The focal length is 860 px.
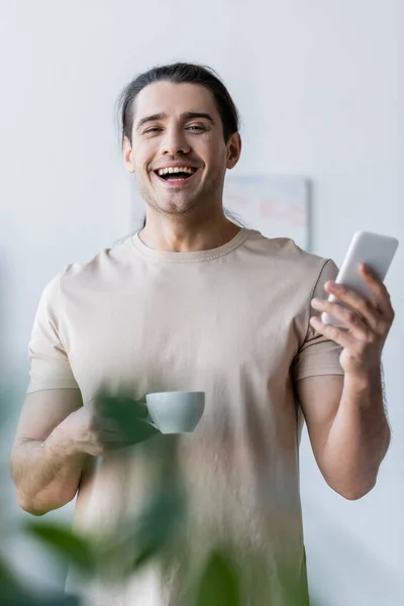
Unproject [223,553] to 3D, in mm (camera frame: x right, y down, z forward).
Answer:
(7, 81, 277)

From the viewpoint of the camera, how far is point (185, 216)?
5.33 ft

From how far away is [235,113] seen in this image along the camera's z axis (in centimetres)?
181

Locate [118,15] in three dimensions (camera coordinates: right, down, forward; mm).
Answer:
(-310, -1068, 3205)

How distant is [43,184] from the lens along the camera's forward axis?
3199mm

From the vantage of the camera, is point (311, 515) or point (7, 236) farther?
point (7, 236)

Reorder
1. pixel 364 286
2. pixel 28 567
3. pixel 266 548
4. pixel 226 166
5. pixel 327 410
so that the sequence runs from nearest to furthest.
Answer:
pixel 28 567 < pixel 266 548 < pixel 364 286 < pixel 327 410 < pixel 226 166

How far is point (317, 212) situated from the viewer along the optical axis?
3180 millimetres

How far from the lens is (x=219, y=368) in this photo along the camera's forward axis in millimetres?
1472

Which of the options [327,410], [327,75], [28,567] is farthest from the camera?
[327,75]

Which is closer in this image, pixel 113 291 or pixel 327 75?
pixel 113 291

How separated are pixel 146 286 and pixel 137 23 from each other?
6.28ft

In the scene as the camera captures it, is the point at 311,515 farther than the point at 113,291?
No

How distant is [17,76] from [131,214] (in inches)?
26.8

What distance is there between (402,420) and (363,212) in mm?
769

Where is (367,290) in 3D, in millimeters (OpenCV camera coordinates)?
(234, -18, 1223)

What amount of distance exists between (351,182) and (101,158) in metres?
0.93

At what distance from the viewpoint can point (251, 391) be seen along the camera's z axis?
1.47 m

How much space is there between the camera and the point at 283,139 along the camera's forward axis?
3.15 meters

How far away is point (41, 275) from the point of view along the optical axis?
3176mm

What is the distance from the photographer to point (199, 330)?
4.97 ft

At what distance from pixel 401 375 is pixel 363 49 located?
3.93ft

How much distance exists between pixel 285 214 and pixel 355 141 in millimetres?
373
